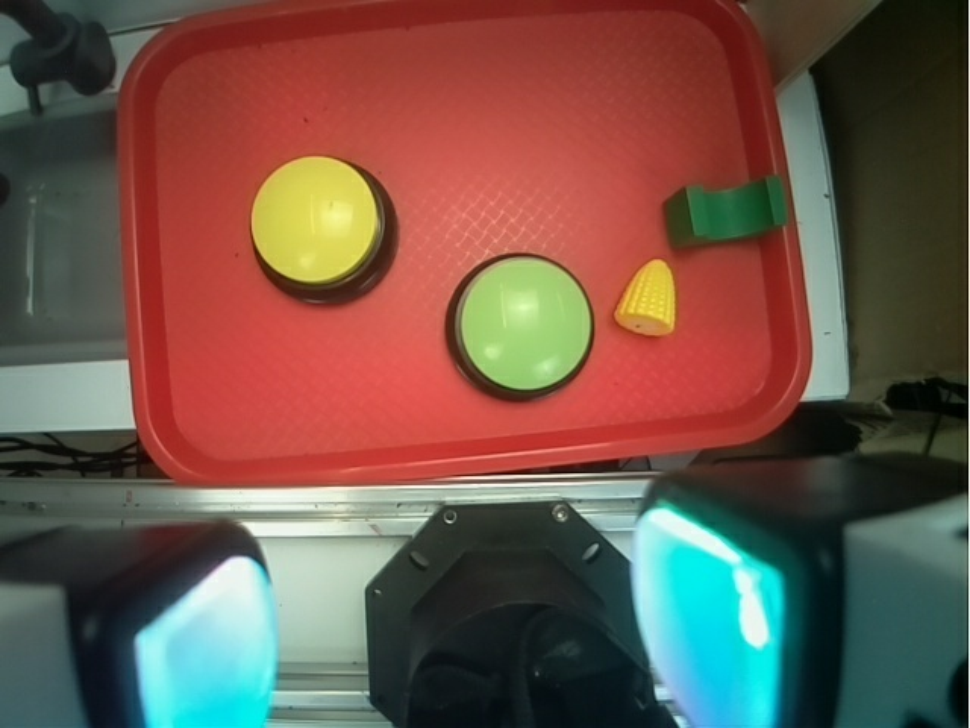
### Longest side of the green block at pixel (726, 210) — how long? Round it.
Approx. 7 cm

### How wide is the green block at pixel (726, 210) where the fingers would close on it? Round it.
Approx. 3 cm

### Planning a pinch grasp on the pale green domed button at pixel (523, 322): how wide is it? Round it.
Approx. 8 cm

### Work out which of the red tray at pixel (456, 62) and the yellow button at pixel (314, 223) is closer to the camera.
The yellow button

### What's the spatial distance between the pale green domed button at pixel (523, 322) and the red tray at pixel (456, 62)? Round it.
Approx. 18 cm

